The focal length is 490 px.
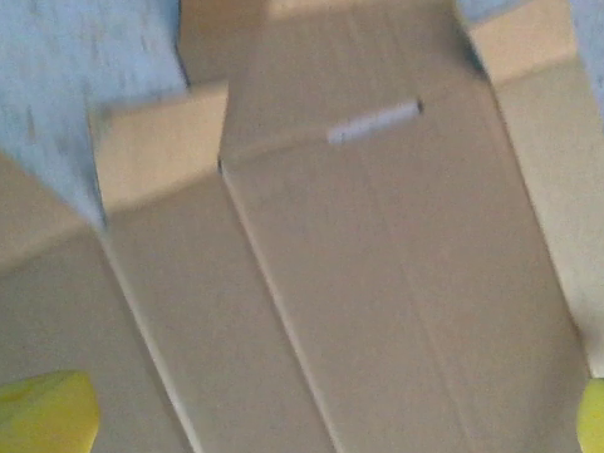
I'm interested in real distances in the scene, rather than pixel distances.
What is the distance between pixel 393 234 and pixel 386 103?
64mm

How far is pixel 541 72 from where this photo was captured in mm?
265

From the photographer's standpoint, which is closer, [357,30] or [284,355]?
[284,355]

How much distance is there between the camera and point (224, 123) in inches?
7.90

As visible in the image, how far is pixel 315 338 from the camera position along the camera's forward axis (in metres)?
0.210

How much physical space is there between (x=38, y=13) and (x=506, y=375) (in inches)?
10.49

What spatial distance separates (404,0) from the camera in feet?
0.806

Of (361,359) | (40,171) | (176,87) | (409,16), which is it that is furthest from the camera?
(409,16)

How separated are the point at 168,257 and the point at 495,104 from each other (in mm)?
194

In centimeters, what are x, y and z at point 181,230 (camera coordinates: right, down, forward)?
(-4.6, 0.1, 19.1)

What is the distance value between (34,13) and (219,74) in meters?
0.067

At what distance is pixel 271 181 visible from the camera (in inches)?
8.17

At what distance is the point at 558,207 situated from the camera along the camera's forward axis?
0.272m

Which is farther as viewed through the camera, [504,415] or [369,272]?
[504,415]

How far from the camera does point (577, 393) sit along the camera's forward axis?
276mm

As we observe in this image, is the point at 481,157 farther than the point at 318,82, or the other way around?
the point at 481,157

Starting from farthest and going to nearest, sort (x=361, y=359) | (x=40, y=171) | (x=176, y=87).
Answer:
(x=361, y=359), (x=176, y=87), (x=40, y=171)

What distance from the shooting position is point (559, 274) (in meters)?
0.277

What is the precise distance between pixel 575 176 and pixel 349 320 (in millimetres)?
159

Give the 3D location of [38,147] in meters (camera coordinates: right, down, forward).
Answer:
(-0.091, -0.027, 0.173)

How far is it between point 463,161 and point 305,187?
9.4cm

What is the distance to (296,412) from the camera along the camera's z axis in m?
0.204

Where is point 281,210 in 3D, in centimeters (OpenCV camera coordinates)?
(-0.8, -0.7, 20.8)
